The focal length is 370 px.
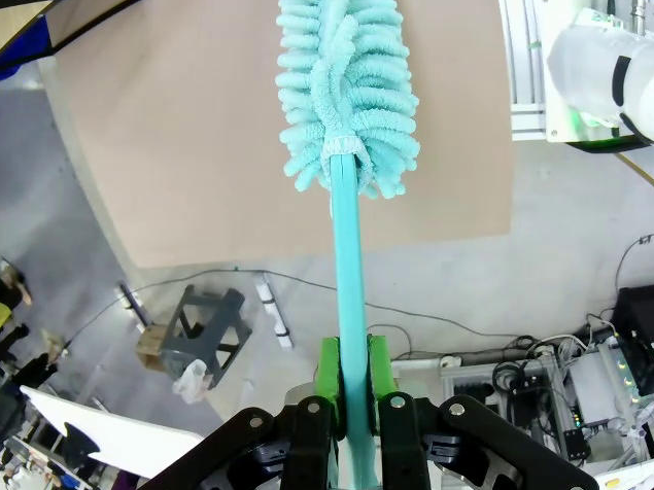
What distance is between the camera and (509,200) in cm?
42.7

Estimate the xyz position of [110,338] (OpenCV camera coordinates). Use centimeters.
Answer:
(-154.7, 65.9, 230.5)

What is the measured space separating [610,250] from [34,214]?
3097mm

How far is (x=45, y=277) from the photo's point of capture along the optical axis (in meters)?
2.108

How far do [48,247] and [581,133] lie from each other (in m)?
2.628

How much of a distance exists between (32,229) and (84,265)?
48.8cm

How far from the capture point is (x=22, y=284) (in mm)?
2255

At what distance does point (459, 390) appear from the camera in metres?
1.622

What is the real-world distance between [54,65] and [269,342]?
5.935 feet

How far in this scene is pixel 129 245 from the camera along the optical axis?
22.50 inches

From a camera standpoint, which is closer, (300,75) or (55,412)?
(300,75)

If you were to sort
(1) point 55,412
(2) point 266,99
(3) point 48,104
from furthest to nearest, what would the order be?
(3) point 48,104 → (1) point 55,412 → (2) point 266,99

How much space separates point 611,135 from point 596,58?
6.25 inches

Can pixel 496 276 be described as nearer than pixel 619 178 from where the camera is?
No

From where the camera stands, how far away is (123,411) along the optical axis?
300.8cm

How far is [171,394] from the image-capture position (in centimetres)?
256.4

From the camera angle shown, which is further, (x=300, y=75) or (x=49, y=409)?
(x=49, y=409)

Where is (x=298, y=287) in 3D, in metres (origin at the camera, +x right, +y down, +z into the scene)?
(-0.134, 0.198, 1.726)

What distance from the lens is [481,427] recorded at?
0.287 ft

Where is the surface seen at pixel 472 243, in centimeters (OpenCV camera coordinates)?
(58.3, -0.8, 142.7)

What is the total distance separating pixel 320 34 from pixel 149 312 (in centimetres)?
223.3

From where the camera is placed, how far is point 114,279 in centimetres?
194.5

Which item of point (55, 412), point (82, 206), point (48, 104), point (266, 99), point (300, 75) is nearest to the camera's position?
point (300, 75)
